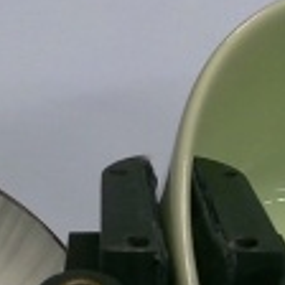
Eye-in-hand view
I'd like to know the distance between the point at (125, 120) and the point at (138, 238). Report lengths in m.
~0.196 m
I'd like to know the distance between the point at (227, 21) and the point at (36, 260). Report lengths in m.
~0.218 m
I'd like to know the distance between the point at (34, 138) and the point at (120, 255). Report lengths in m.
~0.183 m
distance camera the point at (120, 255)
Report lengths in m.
~0.077 m
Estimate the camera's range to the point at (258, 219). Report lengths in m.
~0.083 m
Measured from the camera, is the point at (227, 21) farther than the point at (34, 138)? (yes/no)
Yes
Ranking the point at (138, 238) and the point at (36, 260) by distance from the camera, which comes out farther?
The point at (36, 260)
